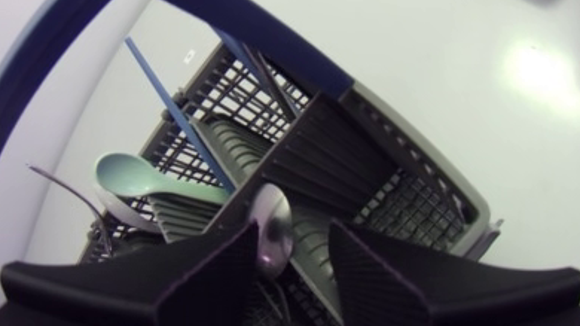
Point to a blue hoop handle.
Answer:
(9, 124)

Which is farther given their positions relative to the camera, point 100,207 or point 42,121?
point 42,121

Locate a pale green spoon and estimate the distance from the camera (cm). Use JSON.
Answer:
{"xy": [127, 179], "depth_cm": 17.1}

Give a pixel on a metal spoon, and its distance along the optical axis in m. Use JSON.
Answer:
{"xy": [272, 224], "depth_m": 0.130}

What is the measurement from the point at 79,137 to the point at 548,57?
0.693 m

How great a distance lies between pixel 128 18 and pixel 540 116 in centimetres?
66.1

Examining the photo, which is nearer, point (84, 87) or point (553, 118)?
point (553, 118)

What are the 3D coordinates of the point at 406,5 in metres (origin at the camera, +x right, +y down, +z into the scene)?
(0.097, -0.130, 0.247)

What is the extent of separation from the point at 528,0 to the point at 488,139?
0.120m

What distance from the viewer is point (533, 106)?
0.175m

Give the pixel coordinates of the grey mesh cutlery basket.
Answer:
(418, 191)

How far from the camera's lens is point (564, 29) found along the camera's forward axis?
0.548 ft

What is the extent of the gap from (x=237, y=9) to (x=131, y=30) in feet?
1.956

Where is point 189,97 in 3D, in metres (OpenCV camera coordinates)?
(-0.056, -0.036, 0.178)

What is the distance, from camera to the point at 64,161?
0.574 meters

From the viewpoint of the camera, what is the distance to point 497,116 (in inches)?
7.39

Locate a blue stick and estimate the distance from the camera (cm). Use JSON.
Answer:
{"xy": [186, 128], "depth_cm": 17.4}

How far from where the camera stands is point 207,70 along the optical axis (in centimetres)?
17.4

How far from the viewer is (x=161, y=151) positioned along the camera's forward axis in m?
0.193

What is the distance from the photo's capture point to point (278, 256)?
130 mm

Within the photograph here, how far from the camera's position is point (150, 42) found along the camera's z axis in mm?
482

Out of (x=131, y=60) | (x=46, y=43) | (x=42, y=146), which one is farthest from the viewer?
(x=42, y=146)
